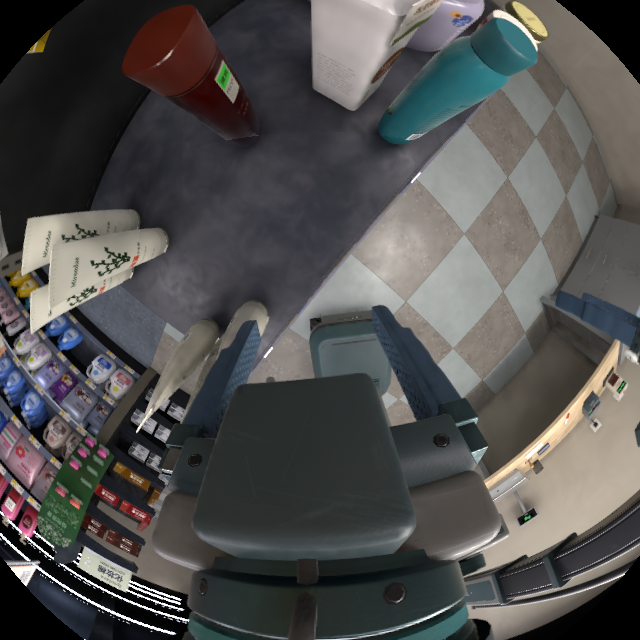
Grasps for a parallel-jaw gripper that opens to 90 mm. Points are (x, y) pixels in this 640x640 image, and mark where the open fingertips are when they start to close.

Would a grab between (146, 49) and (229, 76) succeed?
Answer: Yes

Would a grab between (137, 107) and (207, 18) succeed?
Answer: Yes

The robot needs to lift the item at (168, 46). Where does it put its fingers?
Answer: [[135, 82], [231, 57]]

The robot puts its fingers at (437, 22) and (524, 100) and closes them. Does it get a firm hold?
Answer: Yes

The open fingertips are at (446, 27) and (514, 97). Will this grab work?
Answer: Yes

